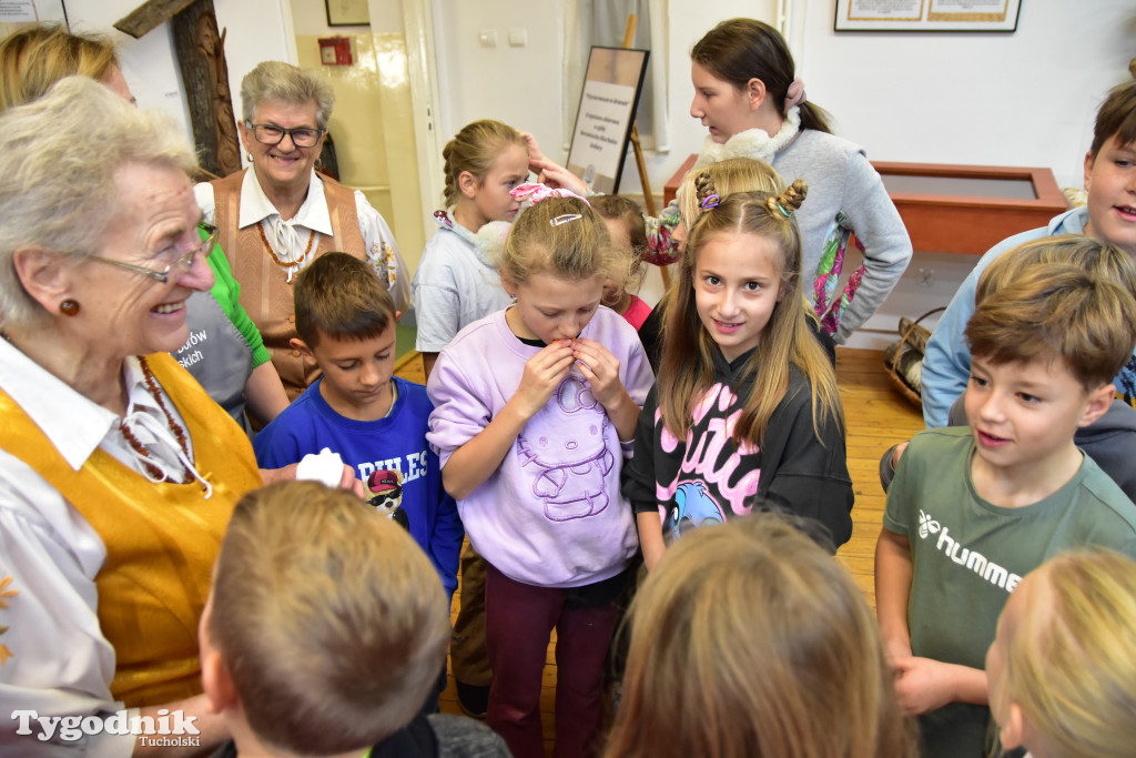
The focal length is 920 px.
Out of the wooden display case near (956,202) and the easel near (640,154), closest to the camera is the wooden display case.
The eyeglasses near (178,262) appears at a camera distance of 1.11 m.
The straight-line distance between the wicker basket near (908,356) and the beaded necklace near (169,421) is 2.39 m.
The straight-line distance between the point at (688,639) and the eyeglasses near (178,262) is 0.74 m.
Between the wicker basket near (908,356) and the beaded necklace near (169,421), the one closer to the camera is the beaded necklace.
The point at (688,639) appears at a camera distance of 0.89 m.
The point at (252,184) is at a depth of 1.72 m.
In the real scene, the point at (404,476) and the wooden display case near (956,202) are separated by 2.05 m, point to point.
